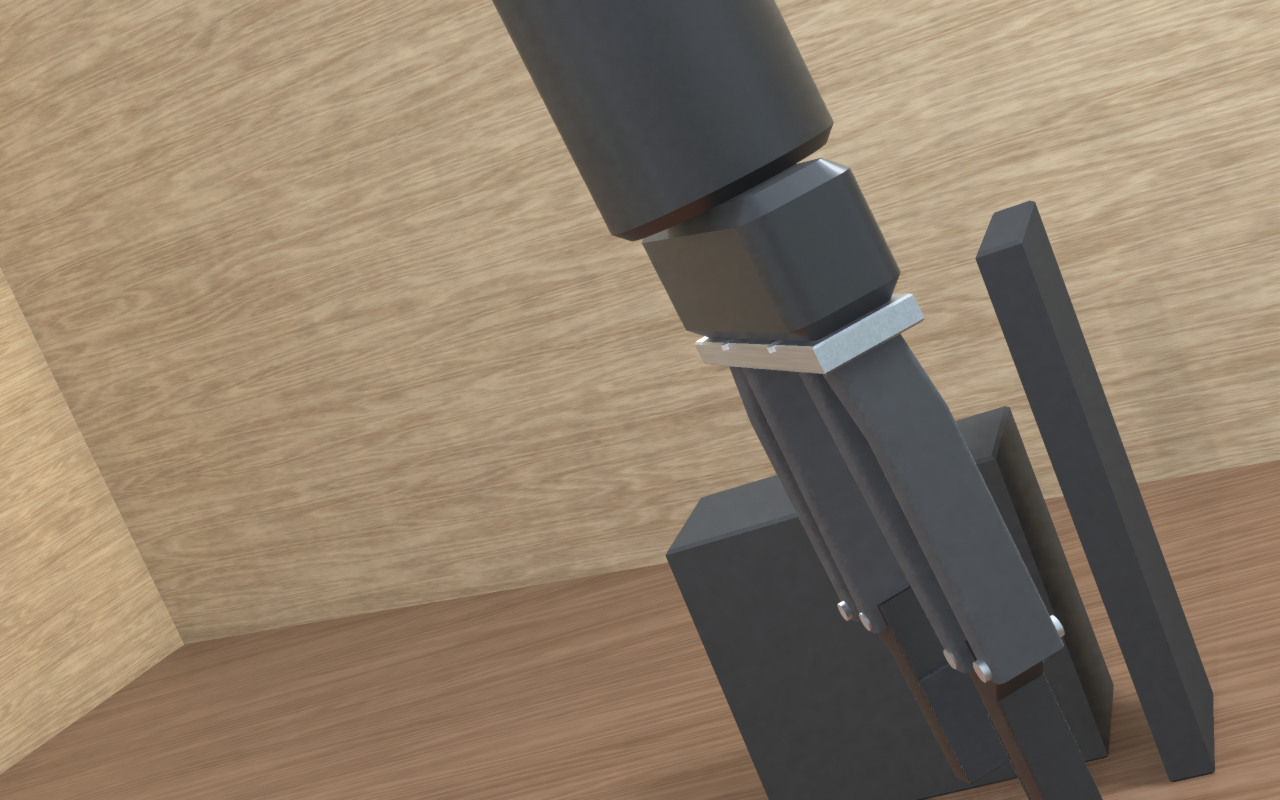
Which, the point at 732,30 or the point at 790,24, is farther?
the point at 790,24

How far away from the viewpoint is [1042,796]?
39.6 cm

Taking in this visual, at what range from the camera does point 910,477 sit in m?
0.370

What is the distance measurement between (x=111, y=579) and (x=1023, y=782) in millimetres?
3952

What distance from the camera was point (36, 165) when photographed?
3.893 metres

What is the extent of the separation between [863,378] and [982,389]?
2647mm

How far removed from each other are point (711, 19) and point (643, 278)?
2849mm

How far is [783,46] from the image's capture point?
38.8 cm

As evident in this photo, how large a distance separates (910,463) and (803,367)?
28 mm

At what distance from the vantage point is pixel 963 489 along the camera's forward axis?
0.373m

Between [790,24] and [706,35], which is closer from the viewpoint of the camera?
[706,35]

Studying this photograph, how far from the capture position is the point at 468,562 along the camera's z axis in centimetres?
370.6

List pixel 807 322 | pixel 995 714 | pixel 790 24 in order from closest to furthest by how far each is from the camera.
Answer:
pixel 807 322
pixel 995 714
pixel 790 24

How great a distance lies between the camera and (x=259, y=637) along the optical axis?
160.25 inches

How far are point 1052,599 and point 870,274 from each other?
1813 millimetres

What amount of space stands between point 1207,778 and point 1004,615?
1.761 m

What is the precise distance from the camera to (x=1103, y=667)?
2.272 metres

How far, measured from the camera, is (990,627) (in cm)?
37.5

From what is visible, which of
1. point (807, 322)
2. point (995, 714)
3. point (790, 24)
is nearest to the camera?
point (807, 322)

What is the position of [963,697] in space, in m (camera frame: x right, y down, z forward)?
(0.074, 0.068, 0.442)

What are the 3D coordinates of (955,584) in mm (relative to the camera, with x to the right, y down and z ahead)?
(61, 36, 373)

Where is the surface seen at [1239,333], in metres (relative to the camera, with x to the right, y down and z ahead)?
(0.842, -0.093, 2.725)
